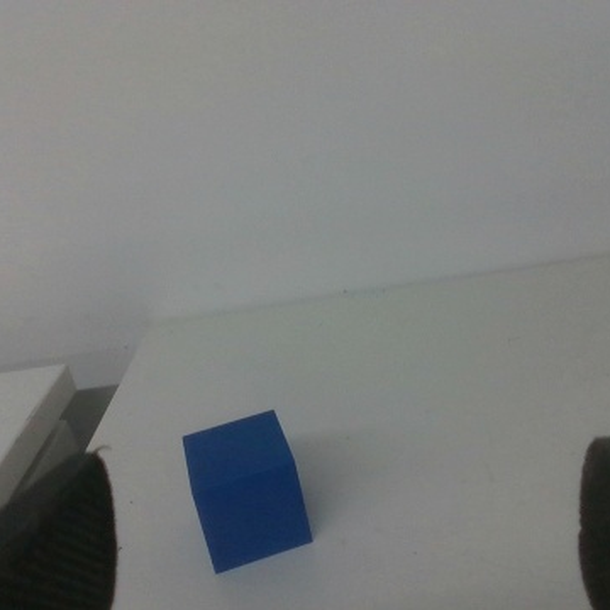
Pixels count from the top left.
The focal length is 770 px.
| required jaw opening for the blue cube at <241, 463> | 49 mm |
